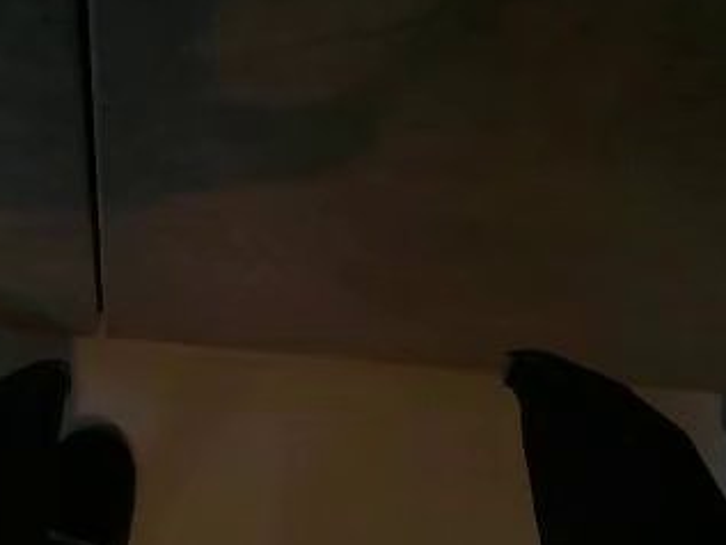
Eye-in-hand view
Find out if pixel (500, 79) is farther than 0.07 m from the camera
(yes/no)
yes
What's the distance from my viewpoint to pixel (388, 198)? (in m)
Estimated at 0.226 m.
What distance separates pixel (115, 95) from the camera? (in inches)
It's 6.5 in away.
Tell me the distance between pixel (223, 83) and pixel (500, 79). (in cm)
I'd say 4.6 cm.
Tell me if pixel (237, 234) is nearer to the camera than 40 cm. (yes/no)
yes
